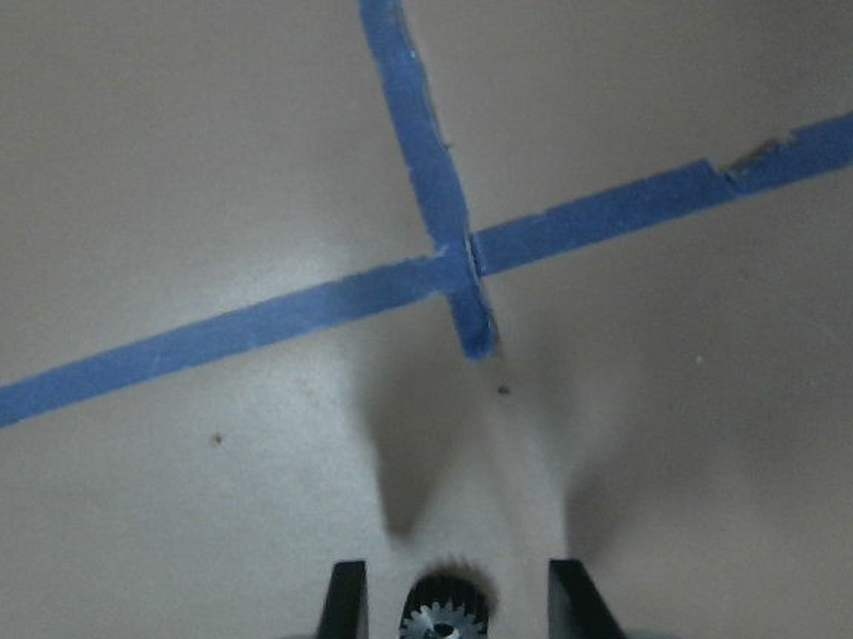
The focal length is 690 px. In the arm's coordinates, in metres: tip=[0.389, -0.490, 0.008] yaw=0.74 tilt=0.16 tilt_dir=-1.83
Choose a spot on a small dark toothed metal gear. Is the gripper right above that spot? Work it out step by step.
Small dark toothed metal gear: at (443, 627)
Where the gripper would land: (459, 578)
Offset right in the picture ≈ -0.004 m
Offset up in the picture ≈ -0.012 m
Picture right, in the arm's axes = (cos(yaw), sin(yaw)) = (cos(0.74), sin(0.74)) = (0.738, 0.674)
Picture up, in the arm's axes = (-sin(yaw), cos(yaw)) = (-0.674, 0.738)
Move = offset right × picture right + offset up × picture up = -0.004 × (0.738, 0.674) + (-0.012) × (-0.674, 0.738) = (0.005, -0.012) m
Target = tip + move = (0.389, -0.490) + (0.005, -0.012) = (0.394, -0.502) m
Length of the move = √(0.005² + (-0.012)²) = 0.013 m
Lined up (within 0.02 m)? 0.013 < 0.02, so yes
